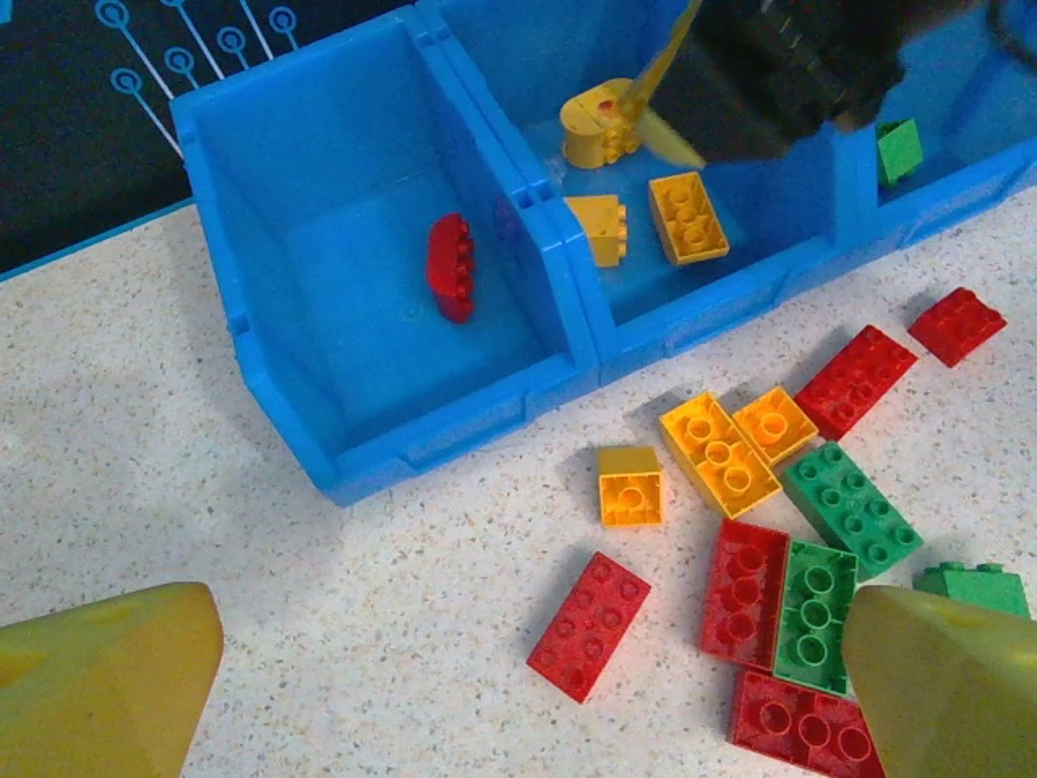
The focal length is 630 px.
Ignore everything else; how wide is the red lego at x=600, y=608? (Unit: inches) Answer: around 1.2 in
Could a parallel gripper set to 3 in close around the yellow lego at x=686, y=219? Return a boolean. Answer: true
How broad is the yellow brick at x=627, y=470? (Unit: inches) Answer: around 1.2 in
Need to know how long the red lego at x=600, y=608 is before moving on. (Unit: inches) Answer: around 2.5 in
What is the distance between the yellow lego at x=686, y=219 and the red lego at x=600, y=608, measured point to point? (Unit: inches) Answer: around 9.4 in
